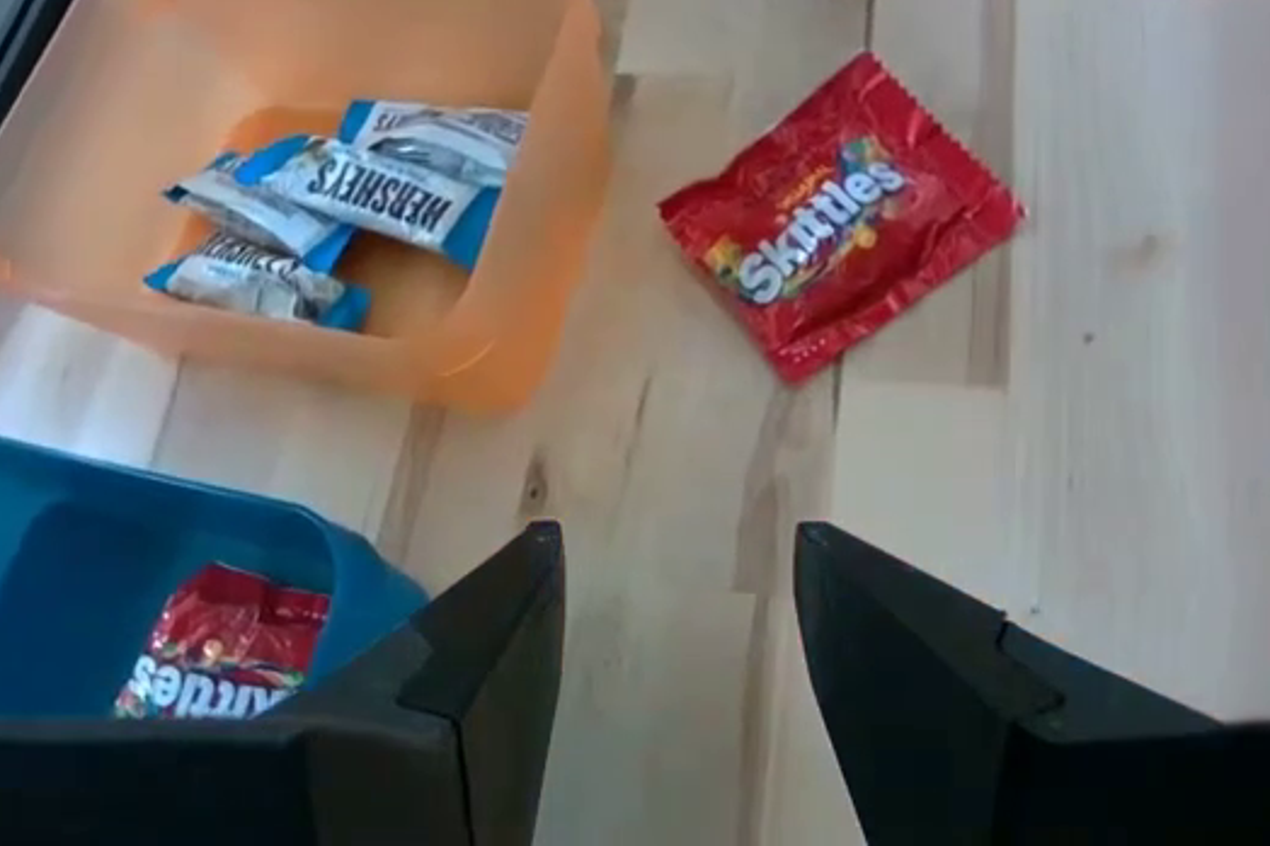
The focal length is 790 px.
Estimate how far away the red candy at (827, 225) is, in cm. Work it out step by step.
Actual size ~ 8.0 cm
Endpoints: (728, 299), (948, 135)
Size in pixels = sqrt((948 - 728)**2 + (299 - 135)**2) = 274 px
Depth = focal length * actual size / size in pixels = 790 * 8.0 / 274 = 23.1 cm
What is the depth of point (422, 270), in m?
0.268
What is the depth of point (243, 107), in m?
0.314
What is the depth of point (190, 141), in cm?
30.5
